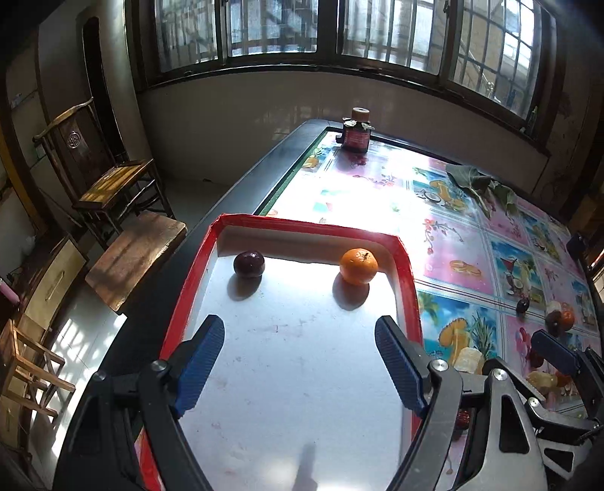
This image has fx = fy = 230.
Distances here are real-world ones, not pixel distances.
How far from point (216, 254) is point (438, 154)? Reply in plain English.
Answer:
Best guess: 53.5 centimeters.
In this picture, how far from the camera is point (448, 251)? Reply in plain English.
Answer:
Somewhere near 26.8 centimeters.
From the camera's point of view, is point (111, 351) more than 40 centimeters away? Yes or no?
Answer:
no
